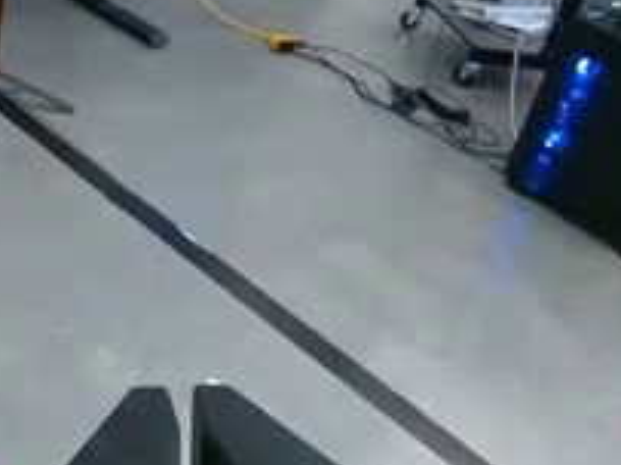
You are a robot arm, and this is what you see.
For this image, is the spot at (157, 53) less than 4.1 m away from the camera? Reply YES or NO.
YES
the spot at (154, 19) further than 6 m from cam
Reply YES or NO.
NO
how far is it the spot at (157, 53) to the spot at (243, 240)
1.11 m
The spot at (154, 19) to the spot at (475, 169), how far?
1.22 m
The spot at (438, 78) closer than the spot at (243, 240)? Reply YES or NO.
NO
